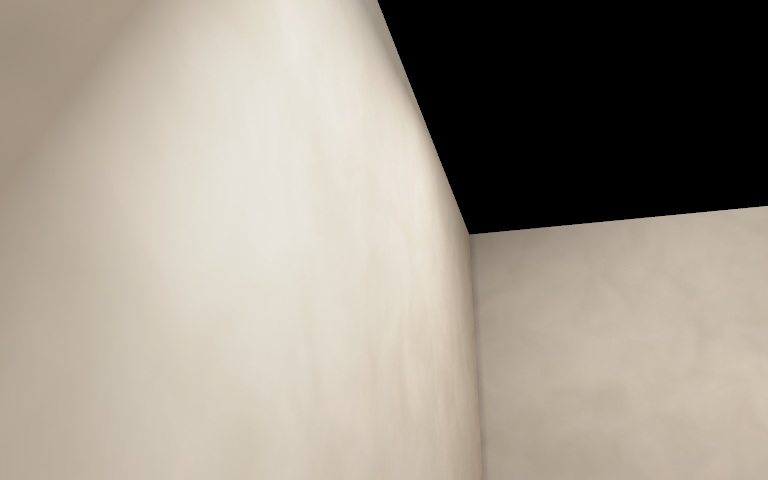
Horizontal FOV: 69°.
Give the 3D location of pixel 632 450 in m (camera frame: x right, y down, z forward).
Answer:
(1.612, 1.366, 3.620)

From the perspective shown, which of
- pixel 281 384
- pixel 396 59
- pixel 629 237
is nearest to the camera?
pixel 281 384

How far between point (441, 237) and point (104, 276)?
2505 mm

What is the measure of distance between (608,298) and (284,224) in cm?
339.9

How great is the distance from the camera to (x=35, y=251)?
1.840ft

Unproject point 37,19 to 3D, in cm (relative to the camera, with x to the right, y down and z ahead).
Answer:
(-36.6, -23.3, 59.0)

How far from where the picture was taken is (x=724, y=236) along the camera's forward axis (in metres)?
3.906

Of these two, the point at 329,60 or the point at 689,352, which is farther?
the point at 689,352

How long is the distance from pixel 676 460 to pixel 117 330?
12.552 ft

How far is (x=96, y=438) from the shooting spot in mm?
613

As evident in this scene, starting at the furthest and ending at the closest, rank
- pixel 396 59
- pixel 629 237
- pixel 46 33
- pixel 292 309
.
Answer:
pixel 629 237 → pixel 396 59 → pixel 292 309 → pixel 46 33

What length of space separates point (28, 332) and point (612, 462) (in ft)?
12.582

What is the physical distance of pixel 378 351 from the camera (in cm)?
169.2

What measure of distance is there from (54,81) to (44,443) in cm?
37.7

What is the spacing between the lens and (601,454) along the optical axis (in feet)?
12.009

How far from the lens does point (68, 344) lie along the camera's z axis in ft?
1.932

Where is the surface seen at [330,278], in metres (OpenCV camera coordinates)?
(-0.130, 0.094, 1.356)

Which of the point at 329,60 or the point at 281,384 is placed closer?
the point at 281,384

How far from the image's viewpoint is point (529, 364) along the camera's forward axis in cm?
397.4

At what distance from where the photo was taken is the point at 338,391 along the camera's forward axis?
1337mm

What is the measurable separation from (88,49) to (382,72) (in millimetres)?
1524

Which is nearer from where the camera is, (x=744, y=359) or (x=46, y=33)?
(x=46, y=33)

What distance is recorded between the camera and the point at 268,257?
1051 mm
